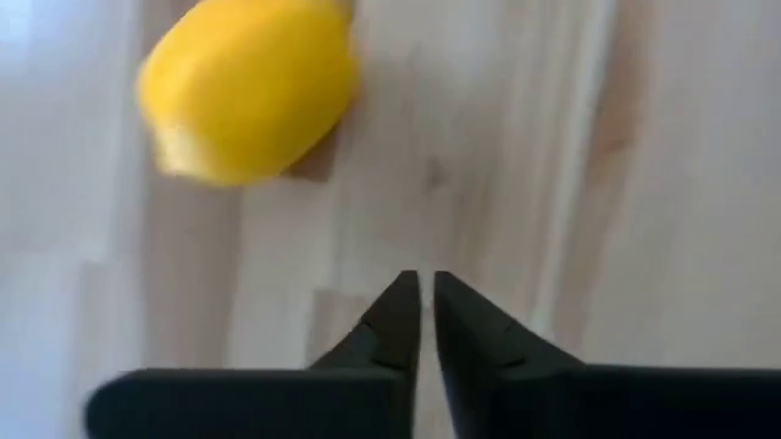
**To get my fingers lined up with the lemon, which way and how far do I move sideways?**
Left by 48 mm

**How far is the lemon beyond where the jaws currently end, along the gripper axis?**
Approx. 14 mm

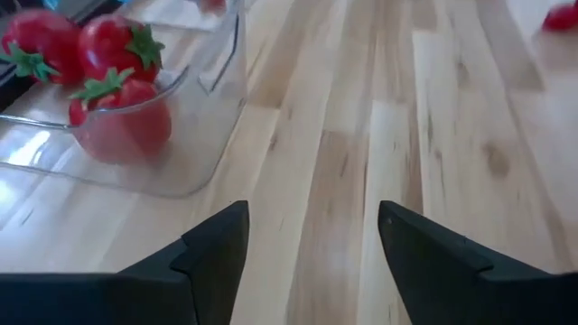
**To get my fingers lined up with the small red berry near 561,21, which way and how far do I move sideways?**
Right by 314 mm

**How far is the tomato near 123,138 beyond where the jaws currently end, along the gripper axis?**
Approx. 110 mm

